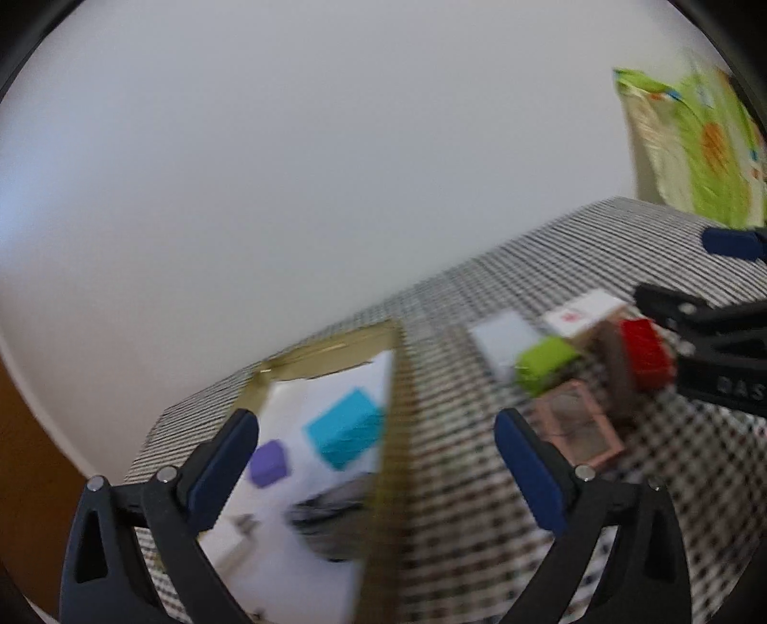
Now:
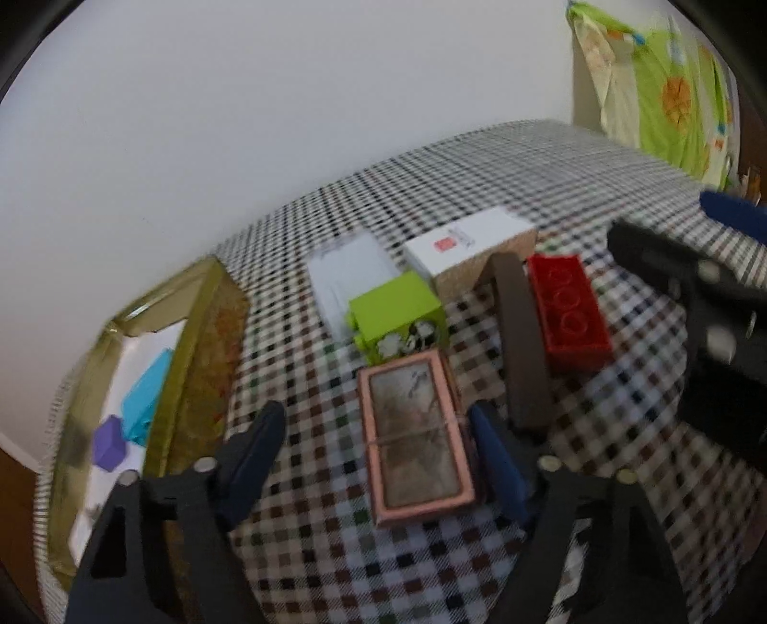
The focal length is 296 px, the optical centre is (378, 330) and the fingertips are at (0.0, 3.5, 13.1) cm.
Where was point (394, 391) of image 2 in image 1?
[562, 405]
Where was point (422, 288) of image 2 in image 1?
[565, 345]
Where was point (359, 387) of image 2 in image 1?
[533, 407]
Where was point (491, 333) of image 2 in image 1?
[602, 372]
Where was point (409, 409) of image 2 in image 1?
[572, 414]
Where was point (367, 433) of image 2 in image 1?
[548, 431]
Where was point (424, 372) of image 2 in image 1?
[575, 394]
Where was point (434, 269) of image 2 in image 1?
[568, 333]
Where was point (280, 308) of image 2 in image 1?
[445, 365]
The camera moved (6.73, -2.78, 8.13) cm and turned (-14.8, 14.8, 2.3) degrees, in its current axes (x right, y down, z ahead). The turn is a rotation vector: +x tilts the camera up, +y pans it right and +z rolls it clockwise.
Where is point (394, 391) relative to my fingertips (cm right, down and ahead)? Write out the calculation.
In image 1: (562, 405)
Lens distortion: too large to triangulate
Depth by eye ≈ 12.6 cm
Right of the camera = (x - centre x) × depth / focal length = (394 - 378) × 12.6 / 296 = 0.7 cm
Down from the camera = (y - centre y) × depth / focal length = (391 - 330) × 12.6 / 296 = 2.6 cm
From the fingertips = (right, down, depth) - fingertips = (0.7, 2.6, 12.6) - (0.0, 3.5, 13.1) = (0.7, -0.9, -0.5) cm
Between the fingers? yes
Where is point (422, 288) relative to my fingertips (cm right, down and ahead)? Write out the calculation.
In image 1: (565, 345)
Lens distortion: too large to triangulate
Depth by eye ≈ 14.2 cm
Right of the camera = (x - centre x) × depth / focal length = (422 - 378) × 14.2 / 296 = 2.1 cm
Down from the camera = (y - centre y) × depth / focal length = (288 - 330) × 14.2 / 296 = -2.0 cm
From the fingertips = (right, down, depth) - fingertips = (2.1, -2.0, 14.2) - (0.0, 3.5, 13.1) = (2.1, -5.5, 1.1) cm
Between the fingers? no
